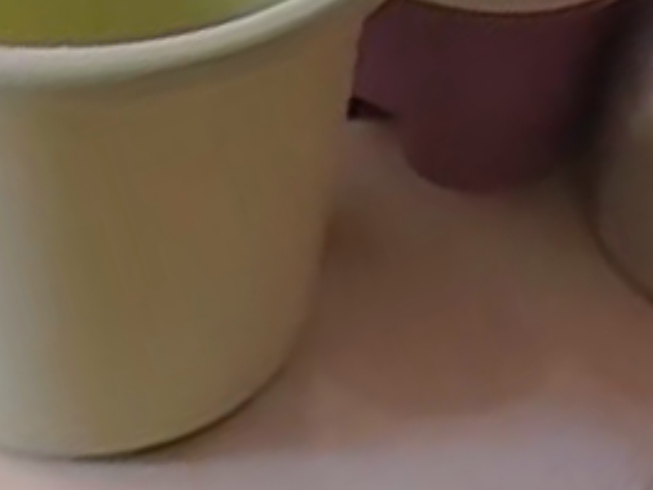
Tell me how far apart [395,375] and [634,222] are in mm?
188

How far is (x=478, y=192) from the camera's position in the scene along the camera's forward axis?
105.9 cm

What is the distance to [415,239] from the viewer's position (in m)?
1.06

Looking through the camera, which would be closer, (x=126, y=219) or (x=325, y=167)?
(x=126, y=219)

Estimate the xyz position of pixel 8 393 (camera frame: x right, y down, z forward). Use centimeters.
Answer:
(-17.0, 7.9, 86.2)

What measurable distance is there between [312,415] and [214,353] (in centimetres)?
18.5

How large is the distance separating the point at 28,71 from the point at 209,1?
307mm

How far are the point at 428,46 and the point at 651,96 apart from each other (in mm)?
153

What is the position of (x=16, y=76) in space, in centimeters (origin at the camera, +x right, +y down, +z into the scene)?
(-13.2, -7.2, 68.2)

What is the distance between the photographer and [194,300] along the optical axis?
0.85 meters

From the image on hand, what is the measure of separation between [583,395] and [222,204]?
0.33m

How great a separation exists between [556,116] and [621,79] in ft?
0.17

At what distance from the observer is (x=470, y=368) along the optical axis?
41.38 inches

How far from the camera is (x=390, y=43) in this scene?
1.04 meters

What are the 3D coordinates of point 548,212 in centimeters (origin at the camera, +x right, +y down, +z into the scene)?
(14.8, -2.2, 105.2)

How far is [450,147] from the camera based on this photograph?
1053 millimetres

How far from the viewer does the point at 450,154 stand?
3.463 ft

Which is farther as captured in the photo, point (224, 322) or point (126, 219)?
point (224, 322)

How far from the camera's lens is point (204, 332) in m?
0.87

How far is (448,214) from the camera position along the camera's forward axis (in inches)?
41.58
